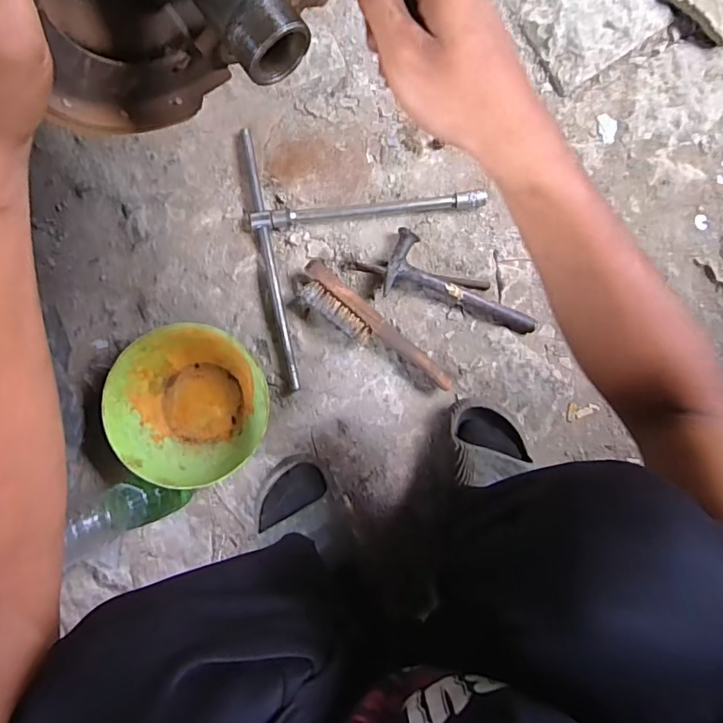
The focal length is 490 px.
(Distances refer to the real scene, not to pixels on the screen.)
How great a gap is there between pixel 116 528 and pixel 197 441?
5.71 inches

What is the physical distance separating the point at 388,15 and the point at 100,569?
28.53 inches

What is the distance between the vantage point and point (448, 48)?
25.0 centimetres

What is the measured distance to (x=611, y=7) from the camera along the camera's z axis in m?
0.62

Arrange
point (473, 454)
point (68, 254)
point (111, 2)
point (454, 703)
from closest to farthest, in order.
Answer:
point (454, 703)
point (111, 2)
point (473, 454)
point (68, 254)

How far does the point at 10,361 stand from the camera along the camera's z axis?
0.811 ft

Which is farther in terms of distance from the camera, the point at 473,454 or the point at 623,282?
the point at 473,454

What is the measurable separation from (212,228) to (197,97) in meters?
0.28

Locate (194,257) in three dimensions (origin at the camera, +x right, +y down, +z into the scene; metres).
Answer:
(-0.223, -0.138, 0.660)

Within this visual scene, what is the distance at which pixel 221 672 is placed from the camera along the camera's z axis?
0.24 meters

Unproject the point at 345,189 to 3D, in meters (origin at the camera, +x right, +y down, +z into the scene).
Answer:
(-0.022, -0.229, 0.656)

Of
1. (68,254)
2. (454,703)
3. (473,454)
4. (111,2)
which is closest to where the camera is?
(454,703)

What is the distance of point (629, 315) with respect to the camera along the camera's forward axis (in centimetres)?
31.7

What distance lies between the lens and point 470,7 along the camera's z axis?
10.00 inches

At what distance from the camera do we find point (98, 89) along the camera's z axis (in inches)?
12.42

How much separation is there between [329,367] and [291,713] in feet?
1.44

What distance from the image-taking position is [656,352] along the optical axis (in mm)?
323

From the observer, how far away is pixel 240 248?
25.80 inches

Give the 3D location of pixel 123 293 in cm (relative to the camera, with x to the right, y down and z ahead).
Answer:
(-31.9, -9.1, 66.3)

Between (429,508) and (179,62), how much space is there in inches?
21.81

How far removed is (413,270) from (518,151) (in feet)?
1.19

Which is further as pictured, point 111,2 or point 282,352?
point 282,352
